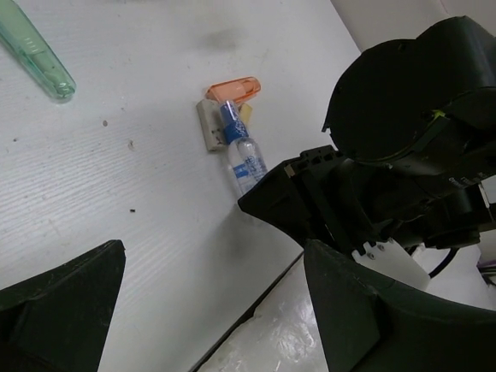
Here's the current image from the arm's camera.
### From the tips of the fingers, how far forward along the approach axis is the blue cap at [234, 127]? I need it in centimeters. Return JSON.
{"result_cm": 19.4}

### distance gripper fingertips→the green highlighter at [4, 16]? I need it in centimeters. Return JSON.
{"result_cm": 24.7}

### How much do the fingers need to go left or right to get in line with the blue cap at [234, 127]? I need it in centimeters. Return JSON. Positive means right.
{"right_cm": 1.6}

